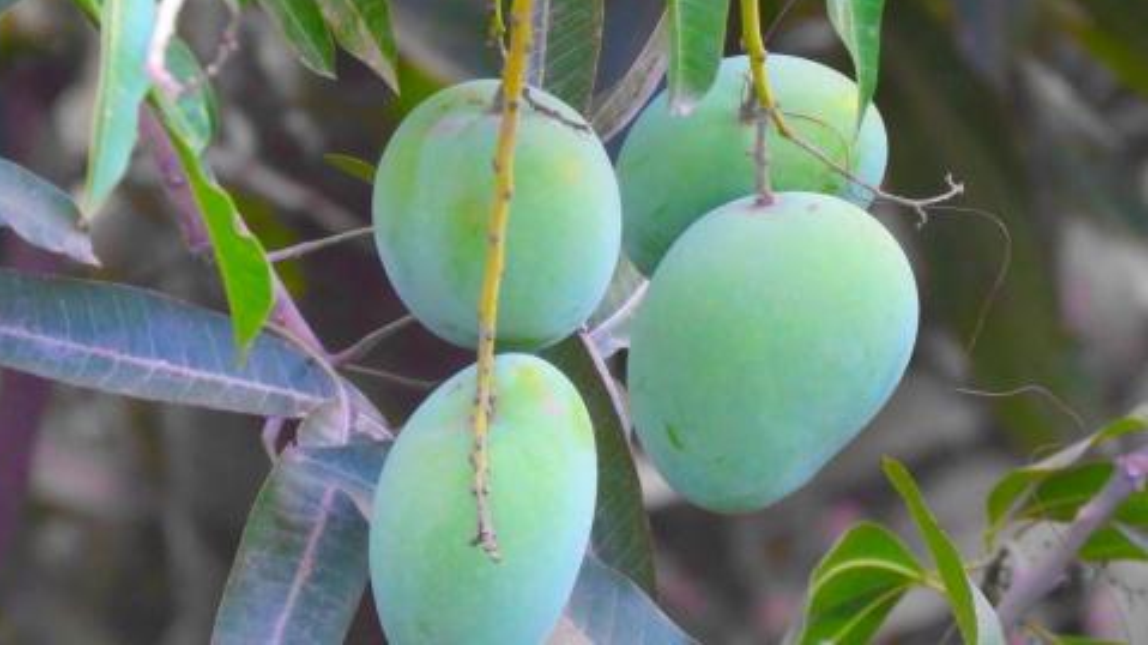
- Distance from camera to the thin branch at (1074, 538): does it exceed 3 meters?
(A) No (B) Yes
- (A) No
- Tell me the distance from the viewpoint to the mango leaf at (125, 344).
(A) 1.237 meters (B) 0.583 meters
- (A) 1.237 meters
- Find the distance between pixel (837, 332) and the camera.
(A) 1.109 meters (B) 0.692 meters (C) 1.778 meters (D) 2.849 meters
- (A) 1.109 meters
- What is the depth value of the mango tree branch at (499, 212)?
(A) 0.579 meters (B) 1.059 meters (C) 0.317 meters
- (B) 1.059 meters
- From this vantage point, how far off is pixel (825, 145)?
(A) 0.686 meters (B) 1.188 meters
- (B) 1.188 meters
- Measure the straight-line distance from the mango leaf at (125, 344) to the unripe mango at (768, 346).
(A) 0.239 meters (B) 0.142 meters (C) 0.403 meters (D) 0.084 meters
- (A) 0.239 meters
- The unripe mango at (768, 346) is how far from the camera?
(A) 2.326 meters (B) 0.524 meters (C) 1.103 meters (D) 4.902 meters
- (C) 1.103 meters
